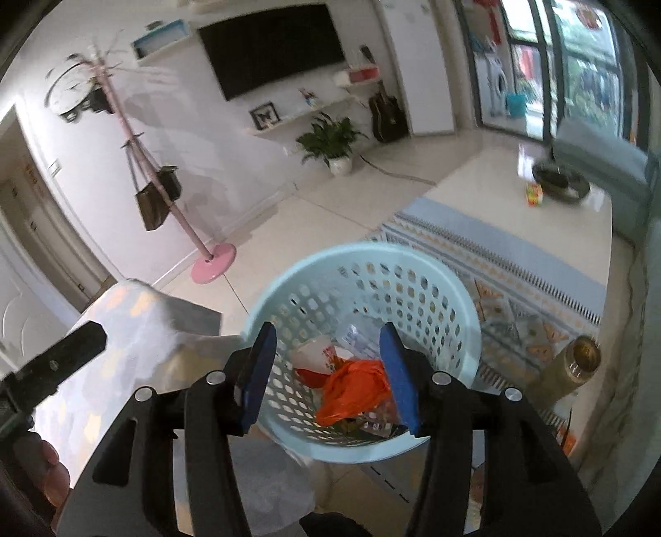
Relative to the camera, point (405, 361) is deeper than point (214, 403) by 0.025 m.
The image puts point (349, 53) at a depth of 1.621 m.
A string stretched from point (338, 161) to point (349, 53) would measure 1.067 m.
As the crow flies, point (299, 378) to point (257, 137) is 1.757 m.
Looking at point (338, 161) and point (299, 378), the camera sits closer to point (299, 378).
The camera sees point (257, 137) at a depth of 1.624 m.
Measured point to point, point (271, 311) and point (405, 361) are 0.262 m apart.
